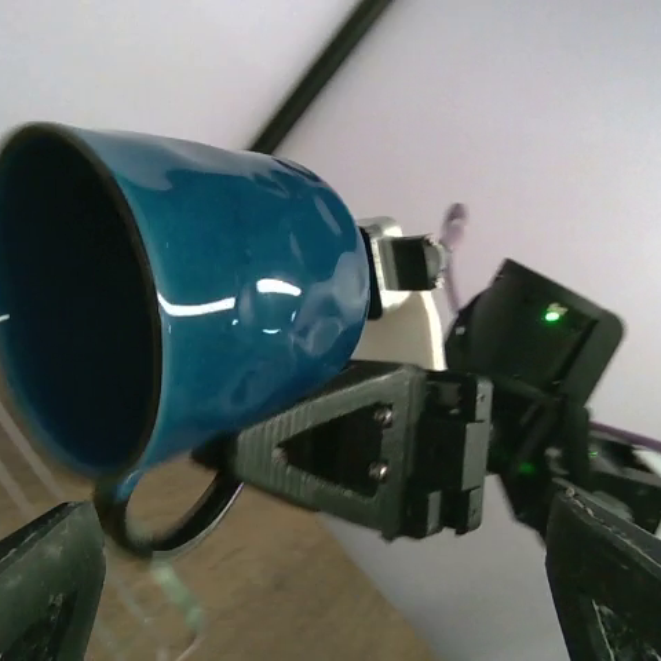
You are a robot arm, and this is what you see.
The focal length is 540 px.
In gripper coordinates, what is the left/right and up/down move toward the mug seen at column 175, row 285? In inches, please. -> left by 1.2 in and up by 1.4 in
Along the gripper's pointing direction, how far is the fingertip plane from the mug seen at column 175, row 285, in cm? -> around 3.0 cm
